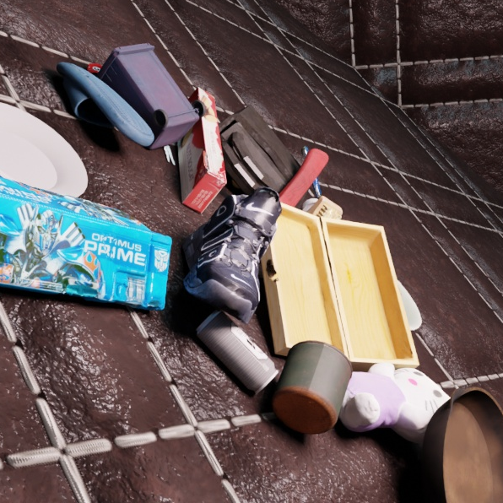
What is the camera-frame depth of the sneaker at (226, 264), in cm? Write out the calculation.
Edge pixels: (268, 188), (237, 317)
Actual span across the line of sight ≈ 17.2 cm
Span in pixels = √((268 - 237)² + (317 - 188)²) = 133 px
Focal length ≈ 770 px
Depth = focal length × actual span / span in pixels = 770 × 17.2 / 133 = 99.6 cm
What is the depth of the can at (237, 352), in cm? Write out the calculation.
Edge pixels: (205, 319), (268, 384)
Actual span across the line of sight ≈ 11.1 cm
Span in pixels = √((268 - 205)² + (384 - 319)²) = 91 px
Depth = focal length × actual span / span in pixels = 770 × 11.1 / 91 = 93.9 cm
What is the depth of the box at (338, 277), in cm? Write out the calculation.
Edge pixels: (353, 221), (354, 367)
Actual span across the line of sight ≈ 22.0 cm
Span in pixels = √((354 - 353)² + (367 - 221)²) = 146 px
Depth = focal length × actual span / span in pixels = 770 × 22.0 / 146 = 116.0 cm
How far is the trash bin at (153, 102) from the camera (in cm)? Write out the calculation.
Edge pixels: (116, 47), (181, 138)
Actual span across the line of sight ≈ 18.1 cm
Span in pixels = √((181 - 116)² + (138 - 47)²) = 112 px
Depth = focal length × actual span / span in pixels = 770 × 18.1 / 112 = 124.4 cm
